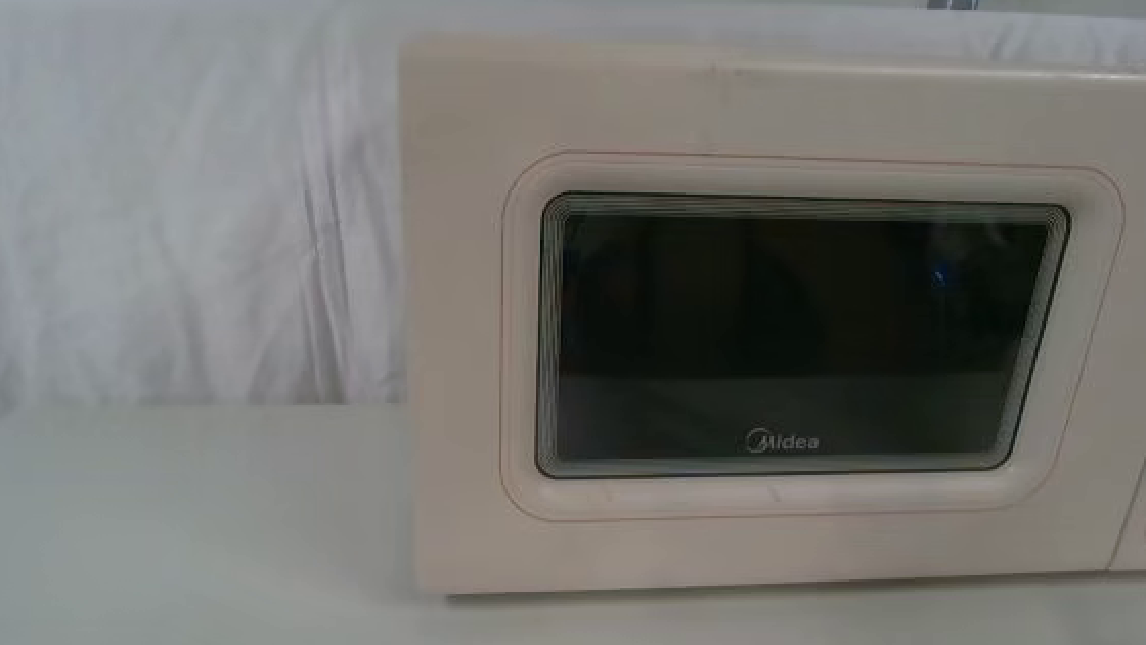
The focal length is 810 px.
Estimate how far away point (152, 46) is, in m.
0.596
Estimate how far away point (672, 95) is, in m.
0.301
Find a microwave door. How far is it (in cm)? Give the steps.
Position in the image: (801, 322)
Edge pixels: (539, 334), (1039, 346)
Size in pixels = √((1039 - 539)² + (346 - 334)²) = 500 px
True size ≈ 22.9 cm
Depth = focal length × true size / size in pixels = 810 × 22.9 / 500 = 37.1 cm
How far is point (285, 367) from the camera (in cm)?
68.8
